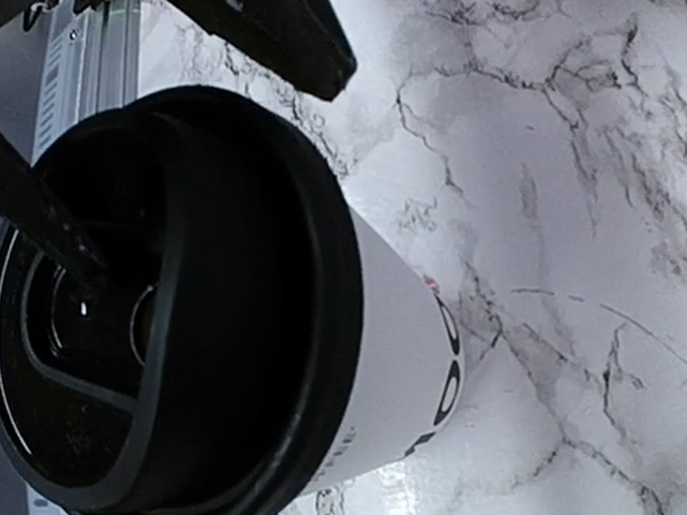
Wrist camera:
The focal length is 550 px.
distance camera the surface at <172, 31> 31.6 centimetres.
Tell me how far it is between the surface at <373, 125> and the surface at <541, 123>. 6.8 centimetres.
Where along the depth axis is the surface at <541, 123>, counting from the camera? 18.5 centimetres.
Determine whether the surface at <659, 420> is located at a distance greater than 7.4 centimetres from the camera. Yep.
